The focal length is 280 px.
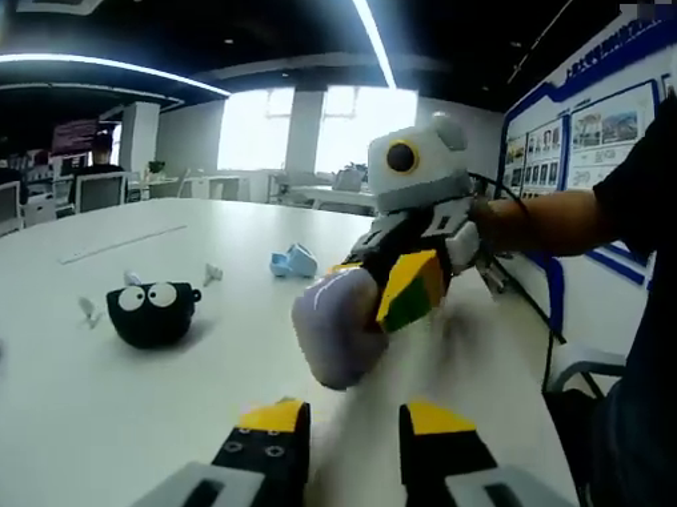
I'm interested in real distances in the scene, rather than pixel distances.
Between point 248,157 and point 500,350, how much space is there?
555.0cm

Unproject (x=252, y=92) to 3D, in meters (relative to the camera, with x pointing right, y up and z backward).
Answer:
(-1.757, 3.261, -4.819)

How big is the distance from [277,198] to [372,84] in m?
2.610

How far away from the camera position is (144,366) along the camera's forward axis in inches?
5.50

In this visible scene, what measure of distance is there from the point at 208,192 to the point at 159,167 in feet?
3.233

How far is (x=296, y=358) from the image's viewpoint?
178mm

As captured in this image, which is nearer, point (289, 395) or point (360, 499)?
point (360, 499)

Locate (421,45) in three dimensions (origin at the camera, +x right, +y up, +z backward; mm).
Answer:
(1002, 2672, -2744)

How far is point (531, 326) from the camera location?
1790mm

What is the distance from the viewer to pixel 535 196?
2441 mm

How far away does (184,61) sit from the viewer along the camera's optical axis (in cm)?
325.6

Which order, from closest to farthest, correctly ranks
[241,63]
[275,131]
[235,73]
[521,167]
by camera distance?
[521,167] → [241,63] → [235,73] → [275,131]

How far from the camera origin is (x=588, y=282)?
1.319 m

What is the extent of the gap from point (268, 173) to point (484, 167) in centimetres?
368.9

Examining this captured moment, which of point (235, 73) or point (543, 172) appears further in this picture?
point (235, 73)

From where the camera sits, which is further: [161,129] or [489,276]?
[161,129]

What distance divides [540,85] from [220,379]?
3680 millimetres

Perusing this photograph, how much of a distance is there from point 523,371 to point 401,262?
0.471 feet

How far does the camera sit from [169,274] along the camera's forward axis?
0.932ft

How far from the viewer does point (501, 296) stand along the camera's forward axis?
2.385 metres

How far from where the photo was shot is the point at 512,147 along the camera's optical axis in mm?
3310

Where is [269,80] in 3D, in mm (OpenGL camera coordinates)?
(-1327, 3284, -4486)

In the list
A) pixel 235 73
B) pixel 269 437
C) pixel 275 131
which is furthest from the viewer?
pixel 275 131
